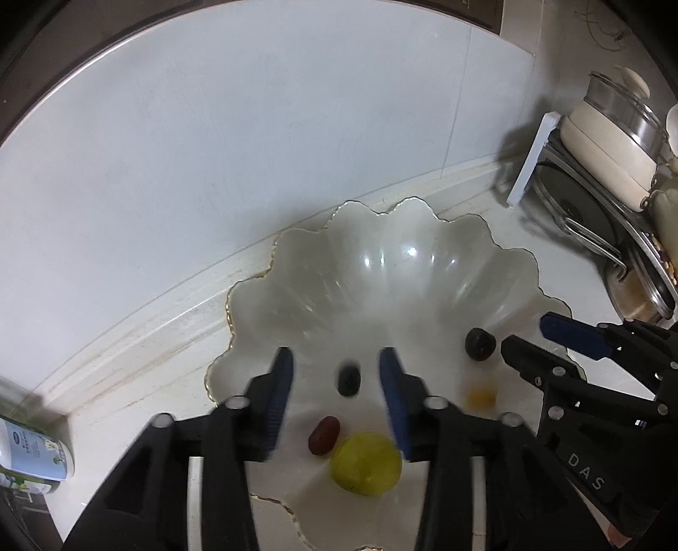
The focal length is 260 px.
(1) Point column 204, row 251: less than 9 centimeters from camera? Answer yes or no.
Solution: no
(2) Work out how far point column 451, row 291 is from the camera's viewpoint.
Solution: 23 centimeters
(3) Tell me the distance from the viewpoint to point column 508, row 256.
Solution: 20 centimeters
(4) What is the depth value of point column 211, row 196?
Solution: 16 centimeters
(5) Please tell me the depth of point column 261, row 70 as seen from the camera.
Solution: 11 centimeters
